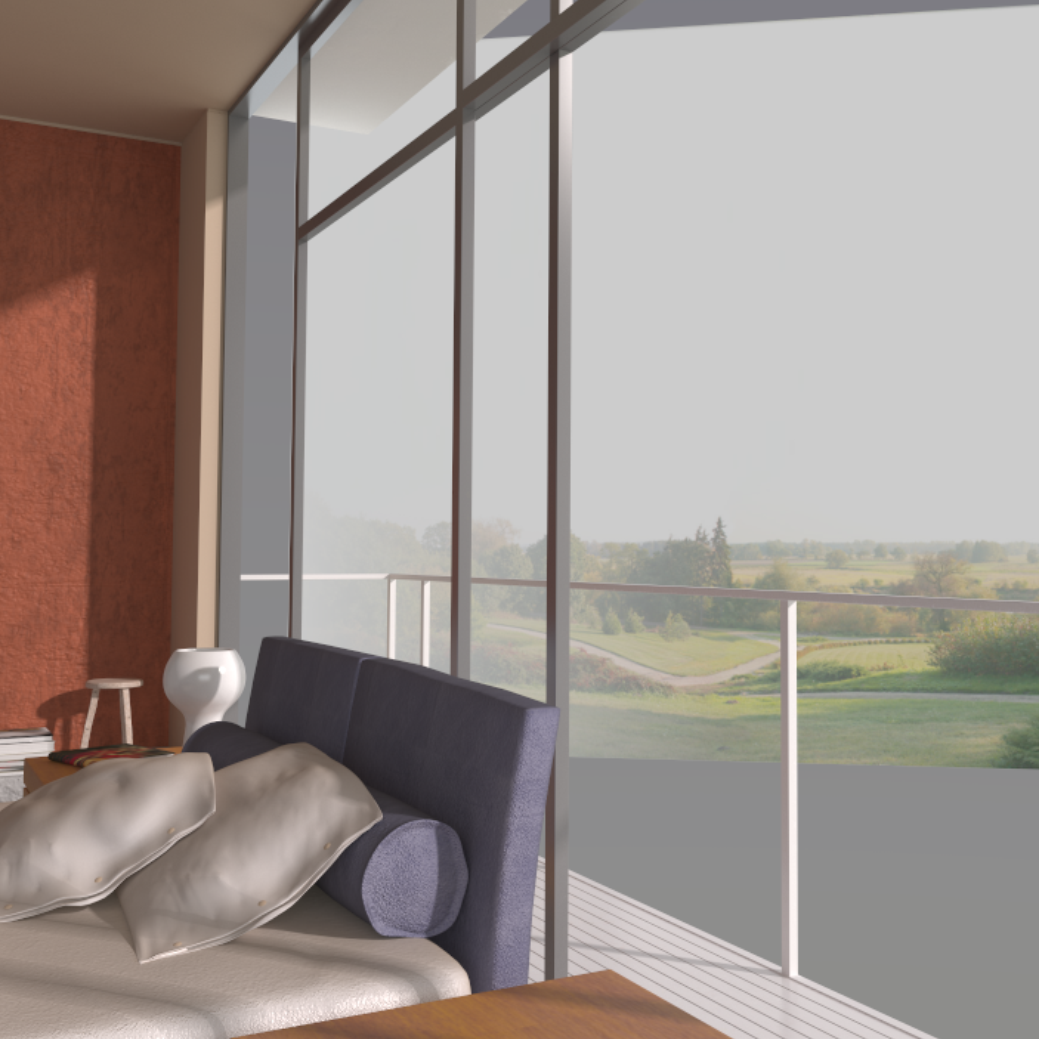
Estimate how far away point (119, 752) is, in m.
3.877
